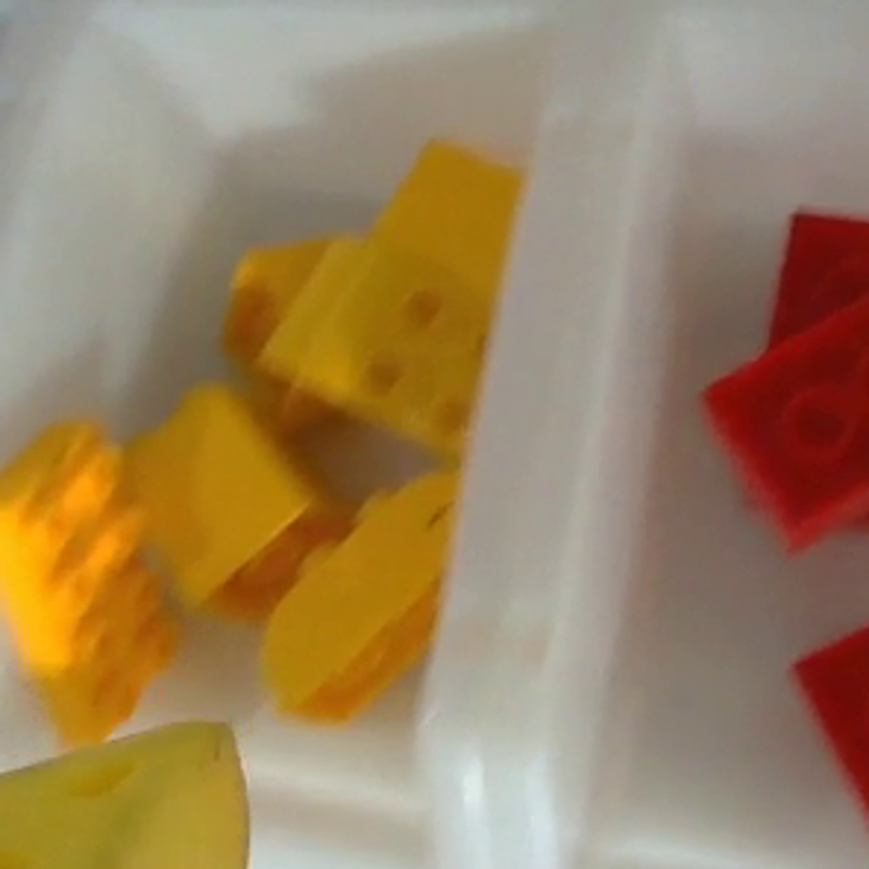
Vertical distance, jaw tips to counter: 156 millimeters
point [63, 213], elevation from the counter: 69 millimeters
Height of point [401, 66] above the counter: 63 millimeters
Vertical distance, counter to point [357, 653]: 30 millimeters
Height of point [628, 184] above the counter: 80 millimeters
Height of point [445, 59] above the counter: 66 millimeters
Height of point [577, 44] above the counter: 80 millimeters
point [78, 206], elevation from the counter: 65 millimeters
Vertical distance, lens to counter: 254 millimeters
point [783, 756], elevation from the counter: 0 millimeters
